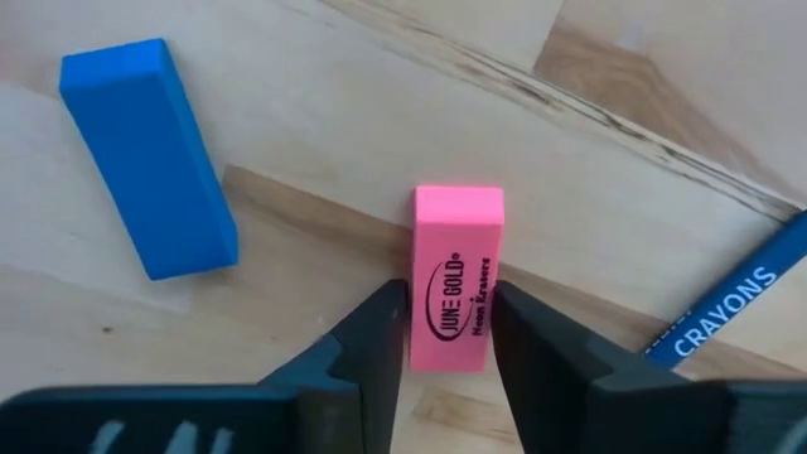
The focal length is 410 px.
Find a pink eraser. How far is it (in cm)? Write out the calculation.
Location: (457, 280)
Edge pixels: (411, 277), (495, 279)
Span in pixels = sqrt((495 - 411)^2 + (279 - 277)^2) = 84 px
Actual span ≈ 2.0 cm
Depth = focal length * actual span / span in pixels = 410 * 2.0 / 84 = 9.8 cm
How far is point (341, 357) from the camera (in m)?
0.065
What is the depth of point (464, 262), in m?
0.092
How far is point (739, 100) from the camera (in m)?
0.088
